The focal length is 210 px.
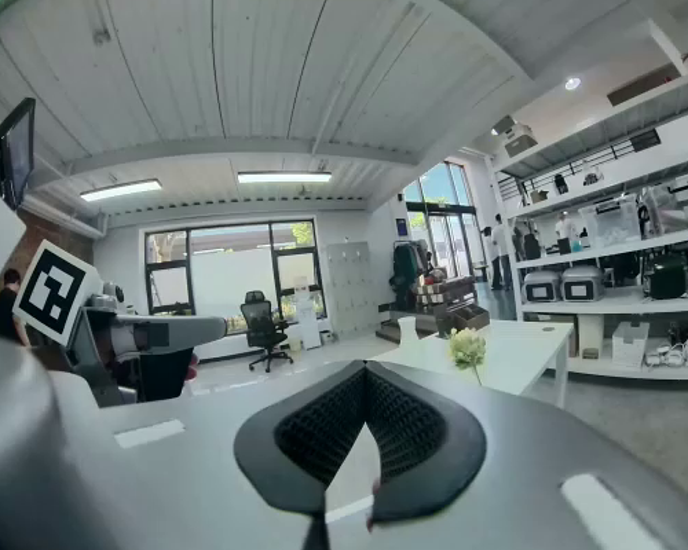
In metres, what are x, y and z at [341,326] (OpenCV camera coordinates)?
(-0.045, 0.947, 3.795)

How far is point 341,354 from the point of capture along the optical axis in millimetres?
3168

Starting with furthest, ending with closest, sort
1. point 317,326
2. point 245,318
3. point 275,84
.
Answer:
1. point 317,326
2. point 245,318
3. point 275,84

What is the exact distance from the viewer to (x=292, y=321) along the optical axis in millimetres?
4128

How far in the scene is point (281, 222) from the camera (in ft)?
13.604

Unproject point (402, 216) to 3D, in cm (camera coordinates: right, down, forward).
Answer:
(141.5, -142.2, 479.8)

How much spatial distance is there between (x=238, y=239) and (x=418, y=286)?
3.645 m

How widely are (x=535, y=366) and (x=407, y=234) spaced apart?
15.281ft

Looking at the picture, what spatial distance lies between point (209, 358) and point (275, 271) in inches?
79.51

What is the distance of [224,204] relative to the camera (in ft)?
11.453

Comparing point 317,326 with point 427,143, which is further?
point 317,326

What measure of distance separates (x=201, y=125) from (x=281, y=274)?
291.7 cm

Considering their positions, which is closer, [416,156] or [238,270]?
[416,156]

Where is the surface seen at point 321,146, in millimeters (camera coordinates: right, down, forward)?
(-304, -1545, 2252)

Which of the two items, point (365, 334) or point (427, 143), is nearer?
point (427, 143)

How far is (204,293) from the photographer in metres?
3.625

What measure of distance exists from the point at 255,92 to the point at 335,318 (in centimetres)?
344.0

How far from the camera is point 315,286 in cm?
433.5

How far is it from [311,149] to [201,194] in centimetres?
215.2

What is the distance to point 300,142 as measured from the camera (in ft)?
7.147

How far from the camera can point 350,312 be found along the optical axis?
385.7cm

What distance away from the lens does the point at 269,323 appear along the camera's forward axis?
3.288 meters

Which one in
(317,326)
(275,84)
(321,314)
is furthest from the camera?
(321,314)
